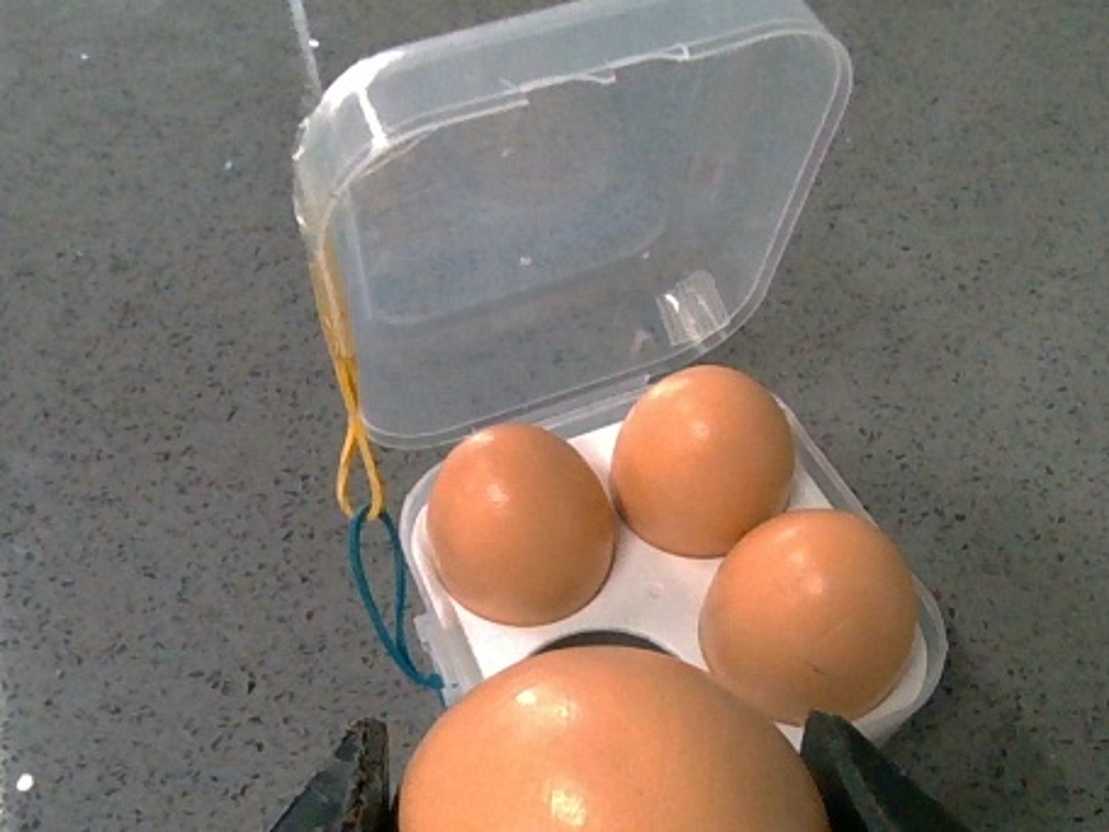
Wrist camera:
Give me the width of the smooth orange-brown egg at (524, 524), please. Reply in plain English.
About 0.041 m across.
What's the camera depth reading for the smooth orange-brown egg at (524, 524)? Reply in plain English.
Its depth is about 0.200 m.
